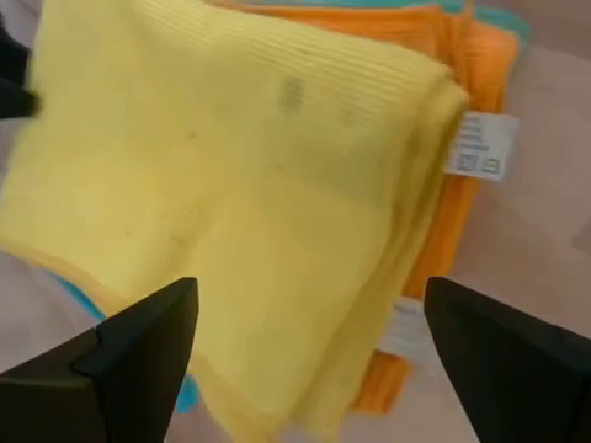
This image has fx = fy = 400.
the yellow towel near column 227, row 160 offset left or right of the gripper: Left 0.034m
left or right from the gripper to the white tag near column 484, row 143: Right
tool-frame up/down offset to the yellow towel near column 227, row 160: Up 0.022m
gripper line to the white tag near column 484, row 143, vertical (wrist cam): Up 0.029m
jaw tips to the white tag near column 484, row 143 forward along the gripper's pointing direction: 0.070m
